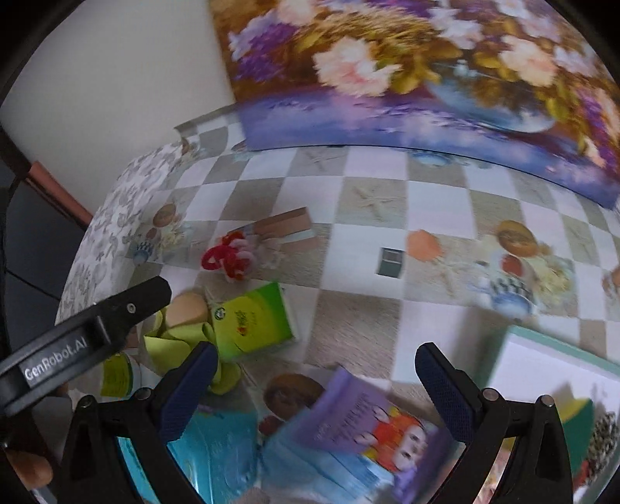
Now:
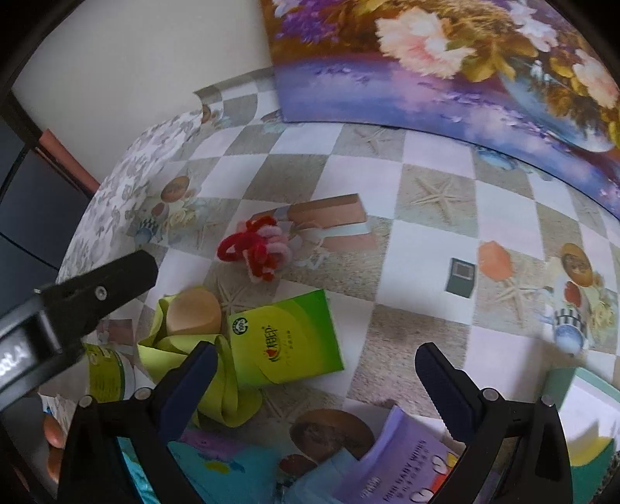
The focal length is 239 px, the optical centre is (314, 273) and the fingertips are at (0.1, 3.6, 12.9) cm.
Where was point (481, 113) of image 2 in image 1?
[413, 120]
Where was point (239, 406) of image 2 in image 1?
[222, 376]
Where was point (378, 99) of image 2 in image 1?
[322, 124]
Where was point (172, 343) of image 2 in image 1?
[171, 334]
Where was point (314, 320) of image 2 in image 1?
[271, 304]
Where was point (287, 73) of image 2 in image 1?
[248, 109]
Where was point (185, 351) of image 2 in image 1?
[181, 339]
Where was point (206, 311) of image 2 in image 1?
[196, 308]
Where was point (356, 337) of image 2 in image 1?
[306, 315]
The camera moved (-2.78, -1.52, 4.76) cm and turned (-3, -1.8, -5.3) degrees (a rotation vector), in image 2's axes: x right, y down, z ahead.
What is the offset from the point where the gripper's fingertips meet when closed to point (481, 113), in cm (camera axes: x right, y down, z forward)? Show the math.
Match in image 1: (413, 120)
Lens distortion: too large to triangulate
Depth by eye ≈ 14.2 cm
Right of the camera ≈ 15.6 cm
Down from the camera ≈ -14.8 cm
Offset = (right, down, depth) − fingertips = (15.6, -14.8, 14.2) − (0.1, 3.6, 12.9) = (15.5, -18.4, 1.3) cm
If I closed now, would that point be between the fingertips? no
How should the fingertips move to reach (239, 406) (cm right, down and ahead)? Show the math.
Match in image 1: (222, 376)
Lens distortion: too large to triangulate
Depth by eye ≈ 12.5 cm
Right of the camera ≈ -4.6 cm
Down from the camera ≈ 8.2 cm
Offset = (right, down, depth) − fingertips = (-4.6, 8.2, 12.5) − (0.1, 3.6, 12.9) = (-4.7, 4.6, -0.4) cm
If I closed now, would that point be between the fingertips? no
